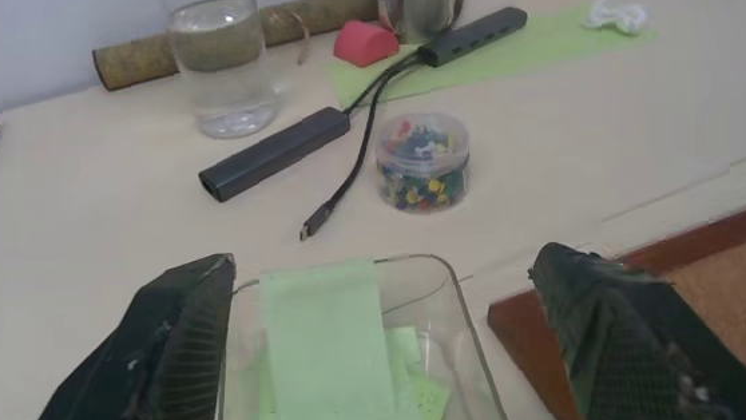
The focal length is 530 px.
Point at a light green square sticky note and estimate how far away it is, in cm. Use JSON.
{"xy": [322, 321], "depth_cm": 23.4}
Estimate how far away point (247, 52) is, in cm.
40.9
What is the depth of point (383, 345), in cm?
22.8
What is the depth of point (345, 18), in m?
0.553
